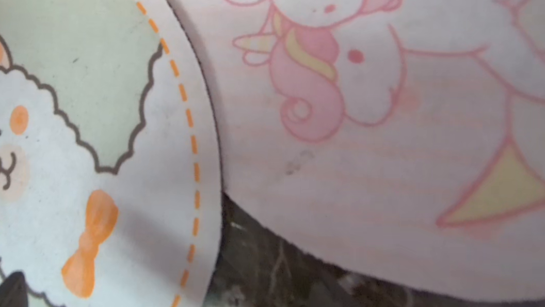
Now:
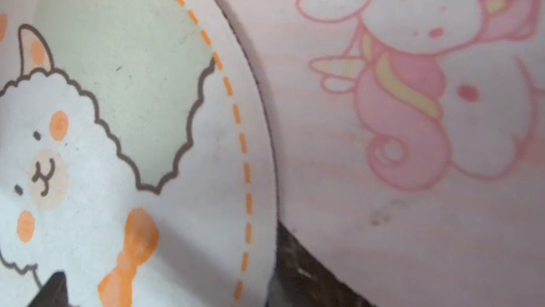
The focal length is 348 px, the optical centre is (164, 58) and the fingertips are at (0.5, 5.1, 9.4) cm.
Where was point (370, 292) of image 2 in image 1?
[288, 232]
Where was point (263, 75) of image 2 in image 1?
[205, 56]
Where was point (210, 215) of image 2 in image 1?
[163, 187]
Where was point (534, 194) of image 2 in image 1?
[405, 133]
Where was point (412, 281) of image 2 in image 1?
[319, 218]
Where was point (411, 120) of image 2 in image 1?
[313, 82]
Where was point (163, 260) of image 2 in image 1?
[122, 235]
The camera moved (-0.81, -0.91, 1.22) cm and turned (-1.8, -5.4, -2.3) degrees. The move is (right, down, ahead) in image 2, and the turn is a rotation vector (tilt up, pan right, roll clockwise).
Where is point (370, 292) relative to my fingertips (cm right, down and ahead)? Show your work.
Same point in image 1: (288, 232)
Lens distortion: small
Corrected for the turn = (288, 232) rotated by (1.8, 5.4, 2.3) degrees = (317, 230)
Parallax in y = 230 − 292 = -62 px
Pixels from centre = 230 − 58 = 172 px
Depth = (focal length × move down − pixels from centre × move ahead) ÷ parallax = (348 × (-0.91) − 172 × 1.22) ÷ (-62) = (-316.68 − 209.84) ÷ (-62) = -526.52 ÷ (-62) = 8.5 cm
Right of the camera ≈ 5.1 cm
Down from the camera ≈ 5.3 cm
Offset = (right, down, depth) − fingertips = (5.1, 5.3, 8.5) − (0.5, 5.1, 9.4) = (4.6, 0.2, -0.9) cm
Between the fingers? maybe
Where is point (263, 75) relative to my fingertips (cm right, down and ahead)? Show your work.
Same point in image 1: (205, 56)
Lens distortion: small
Corrected for the turn = (205, 56) rotated by (1.8, 5.4, 2.3) degrees = (239, 47)
Parallax in y = 47 − 75 = -28 px
Pixels from centre = 47 − 58 = -11 px
Depth = (focal length × move down − pixels from centre × move ahead) ÷ parallax = (348 × (-0.91) − (-11) × 1.22) ÷ (-28) = (-316.68 − (-13.42)) ÷ (-28) = -303.26 ÷ (-28) = 10.8 cm
Right of the camera = (x − centre x) × depth ÷ focal length = (263 − 164) × 10.8 ÷ 348 = 3.1 cm
Down from the camera = (y − centre y) × depth ÷ focal length = (75 − 58) × 10.8 ÷ 348 = 0.5 cm
Offset = (right, down, depth) − fingertips = (3.1, 0.5, 10.8) − (0.5, 5.1, 9.4) = (2.6, -4.6, 1.4) cm
Between the fingers? no
